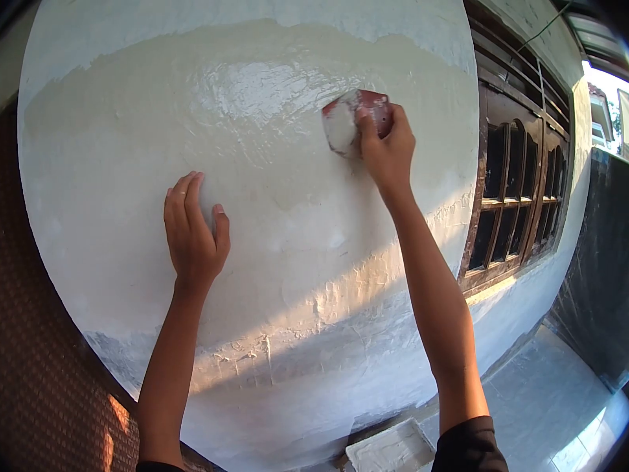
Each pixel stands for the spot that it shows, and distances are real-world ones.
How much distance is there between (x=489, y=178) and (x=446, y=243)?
10.41 inches

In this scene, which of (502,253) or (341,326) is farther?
(502,253)

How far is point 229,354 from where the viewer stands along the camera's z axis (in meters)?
0.425

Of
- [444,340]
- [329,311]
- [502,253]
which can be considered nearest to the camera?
[444,340]

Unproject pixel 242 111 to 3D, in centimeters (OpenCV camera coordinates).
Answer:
(-9.2, -16.2, 27.4)

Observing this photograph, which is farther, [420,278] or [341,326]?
[341,326]

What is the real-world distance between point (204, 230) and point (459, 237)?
1.702 ft

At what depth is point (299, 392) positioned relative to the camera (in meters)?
0.544

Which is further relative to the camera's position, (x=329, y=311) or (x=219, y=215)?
(x=329, y=311)

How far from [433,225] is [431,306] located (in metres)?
0.227

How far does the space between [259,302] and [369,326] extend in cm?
25.8

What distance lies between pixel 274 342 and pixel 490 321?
3.007ft

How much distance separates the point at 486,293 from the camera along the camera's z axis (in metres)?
0.666

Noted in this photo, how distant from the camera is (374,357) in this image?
56.5cm

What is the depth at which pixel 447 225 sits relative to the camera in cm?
45.9

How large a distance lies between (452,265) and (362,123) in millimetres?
412

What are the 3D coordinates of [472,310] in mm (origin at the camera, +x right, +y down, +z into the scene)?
(520, 236, 636)

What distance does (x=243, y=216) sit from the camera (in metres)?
0.332

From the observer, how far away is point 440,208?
17.21 inches

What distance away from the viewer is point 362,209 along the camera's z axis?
38.5cm

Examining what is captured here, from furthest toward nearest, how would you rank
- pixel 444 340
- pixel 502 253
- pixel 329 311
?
pixel 502 253 → pixel 329 311 → pixel 444 340

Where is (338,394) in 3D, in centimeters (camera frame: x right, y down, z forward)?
(7.8, 46.7, 60.3)

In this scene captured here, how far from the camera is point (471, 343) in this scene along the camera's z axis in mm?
249
